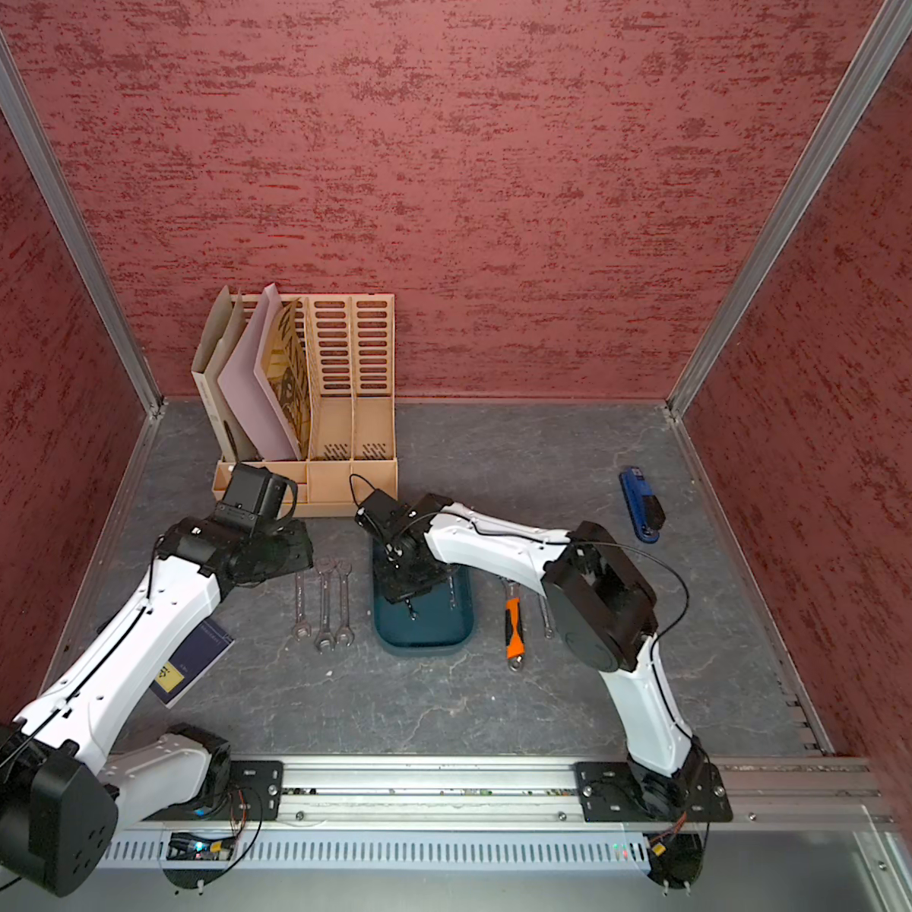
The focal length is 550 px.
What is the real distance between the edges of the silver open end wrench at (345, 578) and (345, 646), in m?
0.112
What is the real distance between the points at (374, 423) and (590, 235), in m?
0.550
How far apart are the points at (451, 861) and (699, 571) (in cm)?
62.8
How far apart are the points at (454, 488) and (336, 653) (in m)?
0.389
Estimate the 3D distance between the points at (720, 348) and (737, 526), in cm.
36.0
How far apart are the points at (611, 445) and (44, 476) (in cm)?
106.3
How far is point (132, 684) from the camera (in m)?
0.453
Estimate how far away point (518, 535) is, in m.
0.592
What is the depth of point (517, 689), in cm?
84.6
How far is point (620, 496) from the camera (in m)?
1.079
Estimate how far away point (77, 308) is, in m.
0.981
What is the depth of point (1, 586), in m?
0.787
